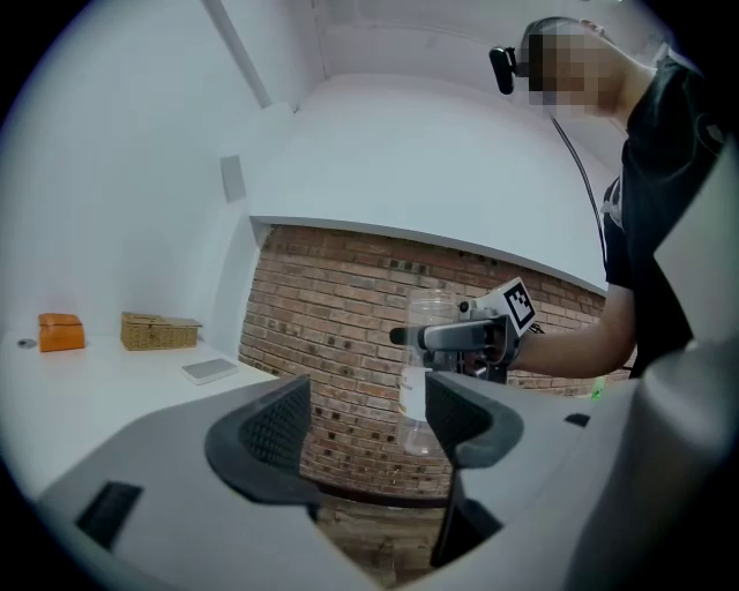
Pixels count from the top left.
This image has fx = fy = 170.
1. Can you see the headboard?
Nope.
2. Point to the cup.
<423, 367>
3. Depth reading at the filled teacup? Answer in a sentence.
The camera can't see the filled teacup from here.
